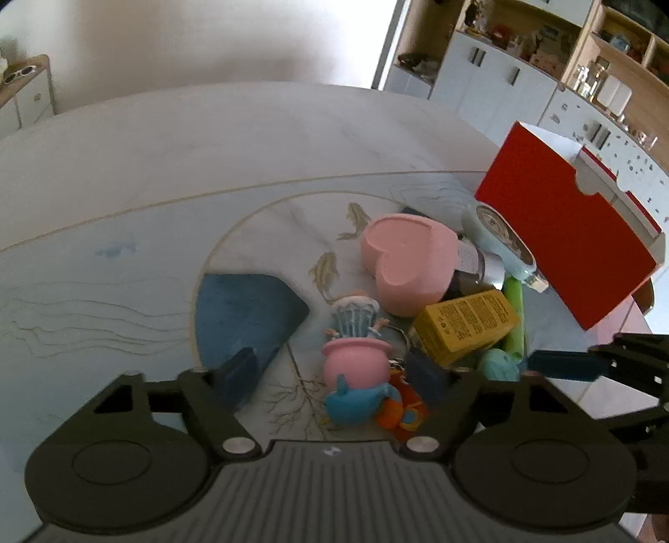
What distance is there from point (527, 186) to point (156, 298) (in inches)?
13.38

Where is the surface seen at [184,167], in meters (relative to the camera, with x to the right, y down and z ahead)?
(-0.138, -0.105, 0.257)

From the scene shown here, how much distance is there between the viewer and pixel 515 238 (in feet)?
0.772

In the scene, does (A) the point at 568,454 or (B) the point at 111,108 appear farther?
(B) the point at 111,108

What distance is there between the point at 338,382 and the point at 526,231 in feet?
0.869

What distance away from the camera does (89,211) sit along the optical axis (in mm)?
200

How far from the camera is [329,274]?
213 millimetres

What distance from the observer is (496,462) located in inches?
1.92

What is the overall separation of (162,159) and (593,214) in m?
0.413

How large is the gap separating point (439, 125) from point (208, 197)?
1.386 ft

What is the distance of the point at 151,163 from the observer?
0.830ft

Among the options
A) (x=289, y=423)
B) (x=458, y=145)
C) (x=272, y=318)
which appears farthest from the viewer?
(x=458, y=145)

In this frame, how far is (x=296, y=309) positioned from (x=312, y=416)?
0.218 ft

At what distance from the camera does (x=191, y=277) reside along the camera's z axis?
18.8 cm

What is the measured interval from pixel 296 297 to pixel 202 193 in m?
0.126

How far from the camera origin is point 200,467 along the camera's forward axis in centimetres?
5.0

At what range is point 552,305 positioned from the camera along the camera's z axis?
0.248 m

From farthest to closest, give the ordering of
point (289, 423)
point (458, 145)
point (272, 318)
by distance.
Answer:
point (458, 145) > point (272, 318) > point (289, 423)

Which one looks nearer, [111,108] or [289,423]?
[289,423]

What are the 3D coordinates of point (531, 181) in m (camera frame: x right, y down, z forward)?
(0.202, -0.099, 0.258)

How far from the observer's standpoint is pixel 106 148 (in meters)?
0.257

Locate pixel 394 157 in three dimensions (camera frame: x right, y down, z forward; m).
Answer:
(0.074, -0.144, 0.345)

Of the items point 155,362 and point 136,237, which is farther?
point 136,237
